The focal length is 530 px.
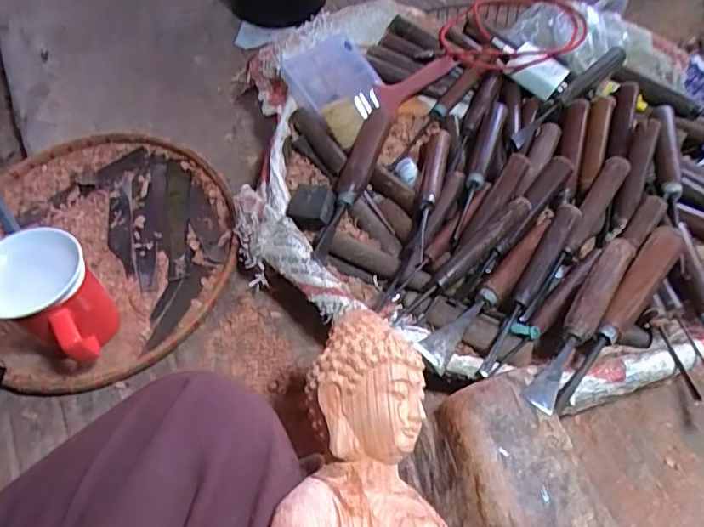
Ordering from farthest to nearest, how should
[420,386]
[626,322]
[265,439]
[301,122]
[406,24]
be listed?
1. [406,24]
2. [301,122]
3. [626,322]
4. [420,386]
5. [265,439]

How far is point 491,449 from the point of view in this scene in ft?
1.16

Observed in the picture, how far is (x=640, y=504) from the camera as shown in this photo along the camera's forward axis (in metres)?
0.42

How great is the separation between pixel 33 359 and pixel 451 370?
39.3cm

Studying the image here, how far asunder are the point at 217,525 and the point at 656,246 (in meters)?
0.40

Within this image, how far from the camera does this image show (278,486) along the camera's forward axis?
0.28 meters

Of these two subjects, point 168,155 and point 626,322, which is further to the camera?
point 168,155

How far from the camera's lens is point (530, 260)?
1.501ft

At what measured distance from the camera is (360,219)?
50.9 cm

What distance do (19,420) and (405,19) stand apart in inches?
23.58

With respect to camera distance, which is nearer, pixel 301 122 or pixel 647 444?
pixel 647 444

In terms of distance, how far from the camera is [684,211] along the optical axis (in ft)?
1.65

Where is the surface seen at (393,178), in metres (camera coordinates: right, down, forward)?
(0.043, -0.088, 0.551)

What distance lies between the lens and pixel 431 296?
454 mm

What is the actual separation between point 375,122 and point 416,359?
12.77 inches

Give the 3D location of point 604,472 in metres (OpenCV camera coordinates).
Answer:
(0.208, 0.172, 0.438)

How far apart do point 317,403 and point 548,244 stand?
0.25 m

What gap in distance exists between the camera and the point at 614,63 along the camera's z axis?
60.4 cm

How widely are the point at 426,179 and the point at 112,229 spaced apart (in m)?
0.35

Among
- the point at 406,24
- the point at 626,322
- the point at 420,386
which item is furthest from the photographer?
the point at 406,24

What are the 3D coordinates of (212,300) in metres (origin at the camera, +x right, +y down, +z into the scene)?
(-0.139, 0.037, 0.530)

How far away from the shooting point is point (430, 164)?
0.52 metres

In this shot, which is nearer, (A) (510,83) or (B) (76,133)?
(A) (510,83)
